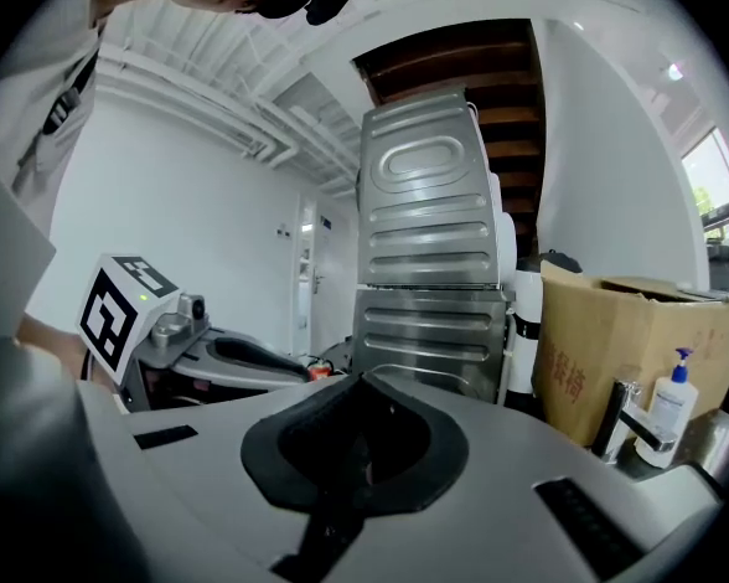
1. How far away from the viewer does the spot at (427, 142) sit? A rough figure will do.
0.5 m.
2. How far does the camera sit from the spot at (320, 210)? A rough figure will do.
2.4 m.
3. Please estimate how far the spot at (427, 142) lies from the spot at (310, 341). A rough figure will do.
2.3 m.
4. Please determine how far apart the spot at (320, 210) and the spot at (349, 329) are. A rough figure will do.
1.9 m.
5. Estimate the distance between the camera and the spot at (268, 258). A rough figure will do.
1.8 m.
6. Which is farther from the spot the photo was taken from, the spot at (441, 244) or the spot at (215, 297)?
The spot at (215, 297).
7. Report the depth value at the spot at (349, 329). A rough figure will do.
3.1 m.
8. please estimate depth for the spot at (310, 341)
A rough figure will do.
2.3 m.
